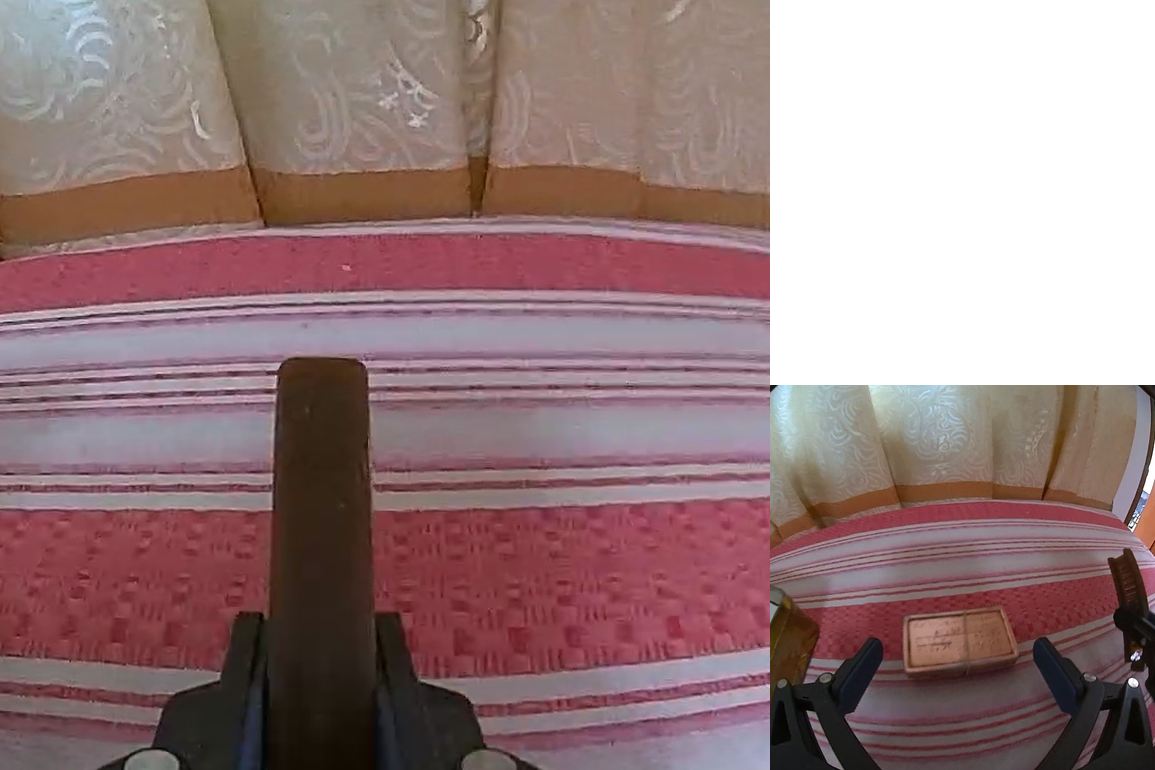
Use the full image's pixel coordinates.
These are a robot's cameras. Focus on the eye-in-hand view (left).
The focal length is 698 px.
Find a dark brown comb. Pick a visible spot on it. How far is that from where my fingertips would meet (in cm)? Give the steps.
Where the fingertips would meet: at (316, 645), depth ~ 12.9 cm
Dark brown comb: at (321, 637), depth ~ 10.1 cm
Forward = object depth - fingertip depth = 10.1 - 12.9 = -2.8 cm
Right of the fingertips ~ 0.0 cm
Down from the fingertips ~ -0.9 cm
Total distance = sqrt(forward**2 + right**2 + down**2) = sqrt((-2.8)**2 + 0.0**2 + (-0.9)**2) = 2.9 cm
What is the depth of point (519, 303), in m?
0.27
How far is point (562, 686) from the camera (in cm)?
14.7
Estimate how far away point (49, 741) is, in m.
0.14
